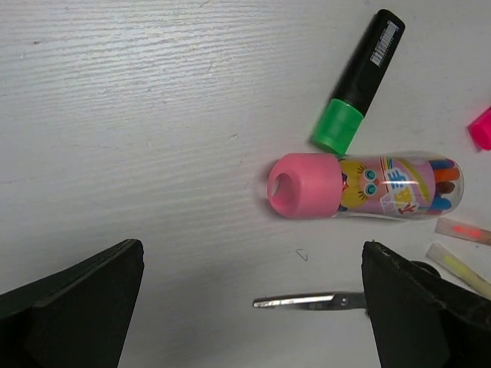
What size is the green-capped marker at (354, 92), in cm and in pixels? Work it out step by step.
True size ≈ 10.7 cm
Endpoints: (325, 150), (394, 14)
Apparent size = sqrt((394 - 325)^2 + (150 - 14)^2) = 153 px
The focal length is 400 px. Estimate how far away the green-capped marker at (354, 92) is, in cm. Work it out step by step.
Distance = focal length * true size / apparent size = 400 * 10.7 / 153 = 28.0 cm
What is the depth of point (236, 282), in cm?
27.8
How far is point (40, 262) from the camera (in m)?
0.236
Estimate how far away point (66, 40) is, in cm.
22.2
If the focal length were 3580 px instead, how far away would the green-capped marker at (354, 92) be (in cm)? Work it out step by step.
Distance = focal length * true size / apparent size = 3580 * 10.7 / 153 = 250.4 cm
